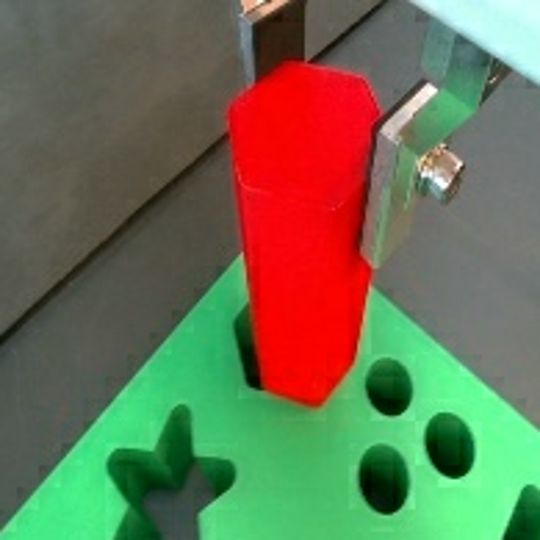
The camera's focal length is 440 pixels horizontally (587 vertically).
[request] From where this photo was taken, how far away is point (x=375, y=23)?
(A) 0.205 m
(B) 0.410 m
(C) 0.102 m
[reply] B
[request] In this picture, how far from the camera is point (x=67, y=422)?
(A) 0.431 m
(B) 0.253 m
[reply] B
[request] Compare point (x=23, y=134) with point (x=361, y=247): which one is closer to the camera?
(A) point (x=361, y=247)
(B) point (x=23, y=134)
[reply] A
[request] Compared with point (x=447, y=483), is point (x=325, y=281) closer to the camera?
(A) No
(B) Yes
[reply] B
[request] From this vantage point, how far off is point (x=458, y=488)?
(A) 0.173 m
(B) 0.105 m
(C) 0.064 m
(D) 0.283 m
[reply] A
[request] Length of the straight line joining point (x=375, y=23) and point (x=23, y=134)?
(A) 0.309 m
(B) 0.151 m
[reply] A
